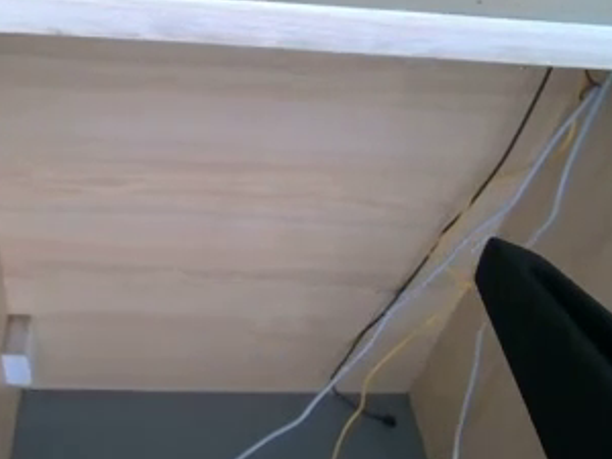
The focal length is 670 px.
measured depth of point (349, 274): 43.1 inches
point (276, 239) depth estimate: 40.0 inches
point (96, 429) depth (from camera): 44.4 inches
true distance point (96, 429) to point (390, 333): 20.8 inches
